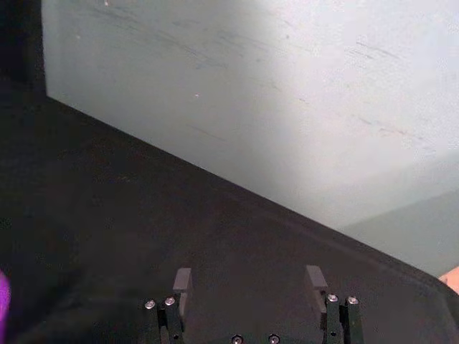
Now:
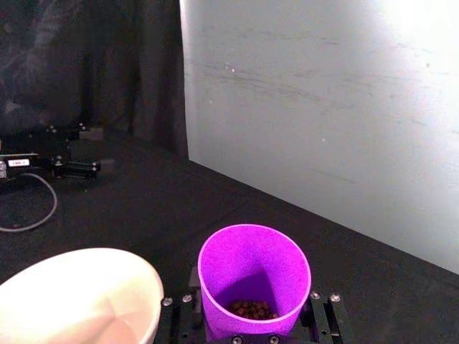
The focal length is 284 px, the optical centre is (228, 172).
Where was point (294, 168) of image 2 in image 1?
[167, 122]
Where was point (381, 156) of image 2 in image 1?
[245, 116]
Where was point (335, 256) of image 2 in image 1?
[186, 192]
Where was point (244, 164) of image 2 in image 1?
[114, 114]
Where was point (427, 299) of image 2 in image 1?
[256, 226]
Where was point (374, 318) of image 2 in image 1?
[209, 241]
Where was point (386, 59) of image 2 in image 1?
[257, 24]
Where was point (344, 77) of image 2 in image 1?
[220, 34]
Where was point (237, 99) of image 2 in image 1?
[110, 39]
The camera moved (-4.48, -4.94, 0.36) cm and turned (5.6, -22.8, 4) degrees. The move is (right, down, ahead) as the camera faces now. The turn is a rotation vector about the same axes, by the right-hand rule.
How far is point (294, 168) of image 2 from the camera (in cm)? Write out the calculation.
Match in image 1: (167, 122)
Lens distortion: small
Corrected for the turn = (167, 122) rotated by (-5.6, 22.8, -4) degrees = (279, 151)
Shift in y = 151 - 168 = -17 px
Pixels from centre = 151 - 172 = -21 px
Depth = (focal length * move down - pixels from centre * move ahead) / shift = (284 * (-4.94) - (-21) * 0.36) / (-17) = (-1402.96 - (-7.56)) / (-17) = -1395.4 / (-17) = 82.1 cm
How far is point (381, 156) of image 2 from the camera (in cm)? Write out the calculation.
Match in image 1: (245, 116)
Lens distortion: small
Corrected for the turn = (245, 116) rotated by (-5.6, 22.8, -4) degrees = (363, 135)
Shift in y = 135 - 156 = -21 px
Pixels from centre = 135 - 172 = -37 px
Depth = (focal length * move down - pixels from centre * move ahead) / shift = (284 * (-4.94) - (-37) * 0.36) / (-21) = (-1402.96 - (-13.32)) / (-21) = -1389.64 / (-21) = 66.2 cm
